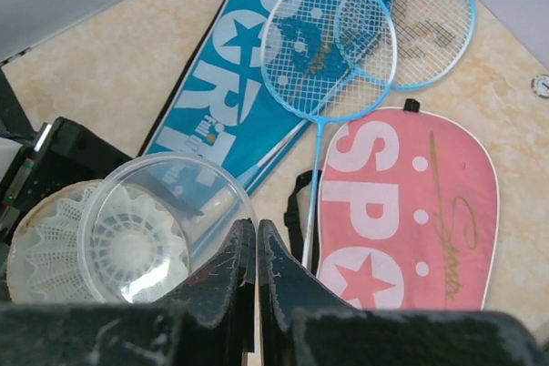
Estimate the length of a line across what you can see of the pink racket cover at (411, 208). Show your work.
Physical span ≈ 23.3 cm
Opposite edges: (318, 207), (497, 209)
Span in pixels = √((497 − 318)² + (209 − 207)²) = 179 px
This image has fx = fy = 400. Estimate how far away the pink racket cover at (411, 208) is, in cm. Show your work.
Depth = focal length × physical span ÷ span in pixels = 400 × 23.3 ÷ 179 = 52.1 cm
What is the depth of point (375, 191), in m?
0.521
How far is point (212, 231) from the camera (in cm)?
16.3
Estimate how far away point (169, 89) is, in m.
0.595
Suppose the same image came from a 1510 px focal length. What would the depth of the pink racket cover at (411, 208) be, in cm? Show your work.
Depth = focal length × physical span ÷ span in pixels = 1510 × 23.3 ÷ 179 = 196.6 cm
